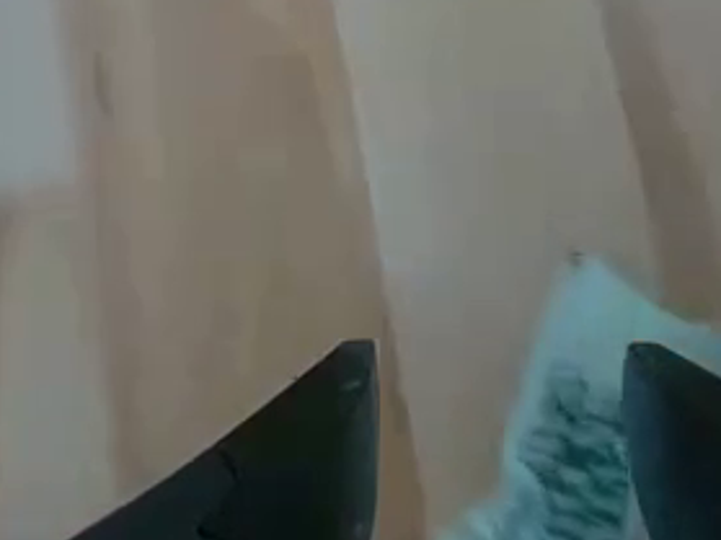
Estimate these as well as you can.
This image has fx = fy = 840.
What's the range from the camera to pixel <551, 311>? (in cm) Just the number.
12.7
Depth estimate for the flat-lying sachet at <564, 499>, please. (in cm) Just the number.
12.1
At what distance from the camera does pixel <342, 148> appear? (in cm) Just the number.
13.1
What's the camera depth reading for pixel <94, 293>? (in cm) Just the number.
12.9
